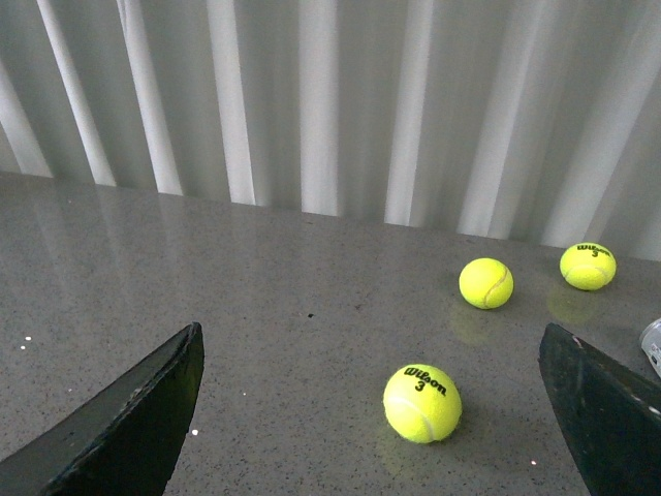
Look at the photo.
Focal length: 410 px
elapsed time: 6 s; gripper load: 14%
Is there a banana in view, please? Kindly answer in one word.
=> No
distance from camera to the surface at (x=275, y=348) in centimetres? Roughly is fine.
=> The depth is 47 centimetres.
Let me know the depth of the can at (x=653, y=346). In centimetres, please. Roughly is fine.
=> The depth is 45 centimetres.
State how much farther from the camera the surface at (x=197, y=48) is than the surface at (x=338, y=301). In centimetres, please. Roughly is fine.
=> It's 11 centimetres farther away.
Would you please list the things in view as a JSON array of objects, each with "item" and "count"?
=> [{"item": "yellow tennis ball", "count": 3}, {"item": "silver can-like object, partly in view", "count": 1}, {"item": "dark gripper finger", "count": 2}]
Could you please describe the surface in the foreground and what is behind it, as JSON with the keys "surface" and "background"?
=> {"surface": "smooth, speckled dark grey", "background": "pale grey pleated curtain or corrugated panel"}
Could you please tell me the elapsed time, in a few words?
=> 6 seconds
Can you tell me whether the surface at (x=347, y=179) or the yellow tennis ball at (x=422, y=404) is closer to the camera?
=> Closer: the yellow tennis ball at (x=422, y=404)
